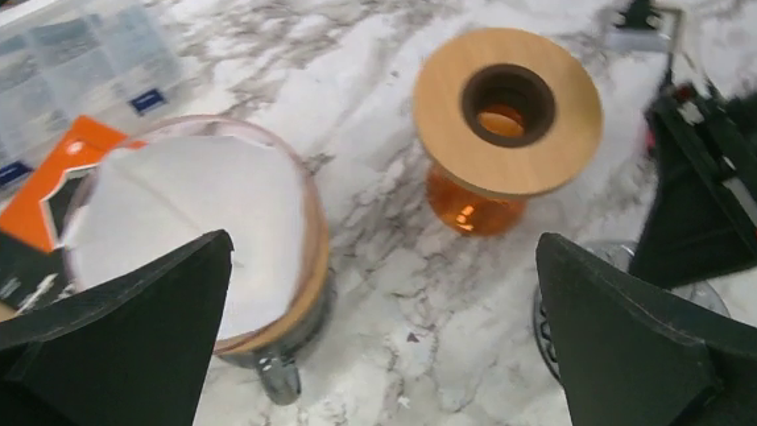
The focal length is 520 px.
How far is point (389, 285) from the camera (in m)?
0.418
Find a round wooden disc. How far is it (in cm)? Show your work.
Location: (538, 166)
Edges: (414, 113), (602, 113)
Span in pixels = 602 - 414 = 188 px
Real span ~ 11.8 cm
Distance from the camera = focal length * real span / span in pixels = 520 * 11.8 / 188 = 32.6 cm
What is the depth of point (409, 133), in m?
0.474
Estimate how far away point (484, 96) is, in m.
0.336
